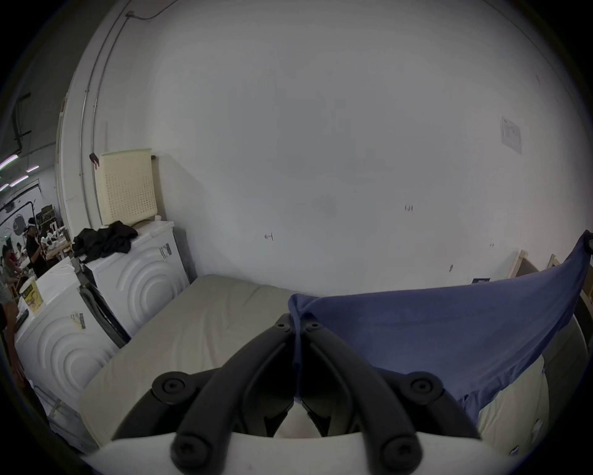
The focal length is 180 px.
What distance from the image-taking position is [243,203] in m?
0.818

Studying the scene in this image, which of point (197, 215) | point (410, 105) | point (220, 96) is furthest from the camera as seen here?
point (197, 215)

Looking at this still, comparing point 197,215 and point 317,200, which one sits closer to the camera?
point 317,200

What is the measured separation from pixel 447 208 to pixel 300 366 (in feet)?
2.885

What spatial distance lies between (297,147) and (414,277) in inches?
33.15

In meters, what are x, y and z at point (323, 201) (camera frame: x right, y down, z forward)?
(0.112, -0.156, 0.730)

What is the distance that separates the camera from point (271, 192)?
2.516 ft

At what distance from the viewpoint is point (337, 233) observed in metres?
0.769

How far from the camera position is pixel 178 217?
0.962m

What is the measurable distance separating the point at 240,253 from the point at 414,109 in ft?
3.609

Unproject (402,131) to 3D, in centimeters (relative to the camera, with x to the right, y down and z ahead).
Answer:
(42.4, -42.6, 53.6)

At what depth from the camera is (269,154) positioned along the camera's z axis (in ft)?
2.299

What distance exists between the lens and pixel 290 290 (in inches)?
33.62

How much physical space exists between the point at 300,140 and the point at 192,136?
597 millimetres

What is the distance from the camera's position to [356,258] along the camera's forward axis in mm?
793

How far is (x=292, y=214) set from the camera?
0.785m

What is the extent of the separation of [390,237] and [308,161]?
48.6cm

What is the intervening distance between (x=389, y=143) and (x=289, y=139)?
0.407 meters

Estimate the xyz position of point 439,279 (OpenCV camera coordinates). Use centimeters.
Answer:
(77.0, 22.2, 72.8)

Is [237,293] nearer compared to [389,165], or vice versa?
[389,165]

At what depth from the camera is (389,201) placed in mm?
661

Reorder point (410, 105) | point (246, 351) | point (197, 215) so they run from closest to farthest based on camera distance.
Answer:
point (246, 351), point (410, 105), point (197, 215)

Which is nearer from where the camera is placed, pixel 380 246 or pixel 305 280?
pixel 380 246
